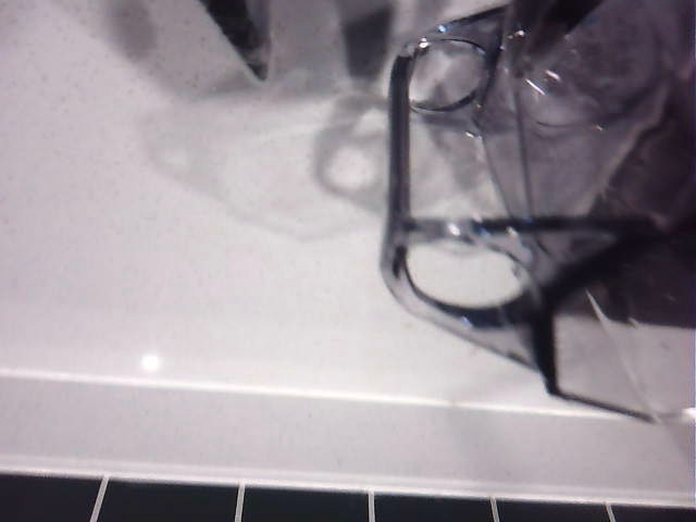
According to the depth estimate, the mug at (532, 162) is 18cm from the camera.
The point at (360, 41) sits 15cm from the camera.
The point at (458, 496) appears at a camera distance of 31cm.
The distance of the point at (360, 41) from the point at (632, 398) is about 12cm.
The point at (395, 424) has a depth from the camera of 32cm.
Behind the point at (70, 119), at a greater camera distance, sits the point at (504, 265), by 6cm.
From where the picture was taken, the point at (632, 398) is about 12cm away.
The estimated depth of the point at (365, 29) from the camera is 15cm.
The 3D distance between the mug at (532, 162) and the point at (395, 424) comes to 20cm.
